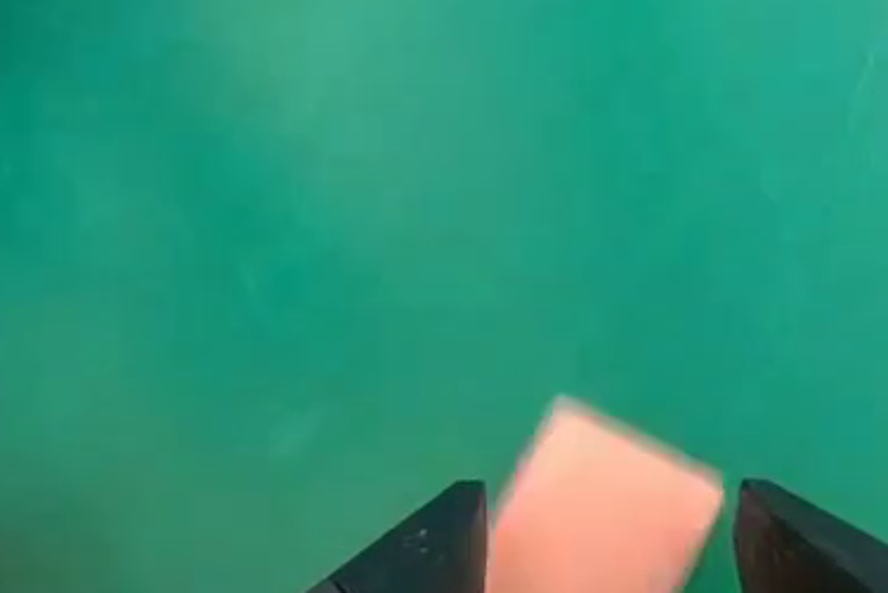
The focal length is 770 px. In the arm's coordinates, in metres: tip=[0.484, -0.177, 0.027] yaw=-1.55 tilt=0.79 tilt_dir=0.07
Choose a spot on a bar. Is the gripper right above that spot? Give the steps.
Bar: at (582, 582)
Where the gripper would land: (610, 536)
Offset right in the picture: about -0.004 m
Offset up in the picture: about -0.007 m
Picture right, in the arm's axes = (cos(yaw), sin(yaw)) = (cos(-1.55), sin(-1.55)) = (0.021, -1.000)
Picture up, in the arm's axes = (-sin(yaw), cos(yaw)) = (1.000, 0.021)
Move = offset right * picture right + offset up * picture up = -0.004 * (0.021, -1.000) + (-0.007) * (1.000, 0.021) = (-0.007, 0.004) m
Target = tip + move = (0.484, -0.177) + (-0.007, 0.004) = (0.477, -0.173) m
Distance to move = sqrt((-0.007)^2 + 0.004^2) = 0.008 m
Lined up (within 0.02 m)? 0.008 < 0.02, so yes
